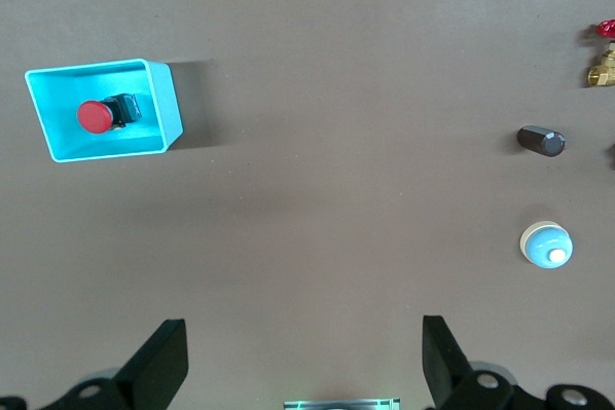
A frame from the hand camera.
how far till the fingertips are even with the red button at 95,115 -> The red button at 95,115 is 29.4 cm ahead.
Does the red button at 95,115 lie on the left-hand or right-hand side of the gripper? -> Left, I think.
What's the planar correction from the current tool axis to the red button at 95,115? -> Go 25.9 cm to the left and 10.6 cm up.
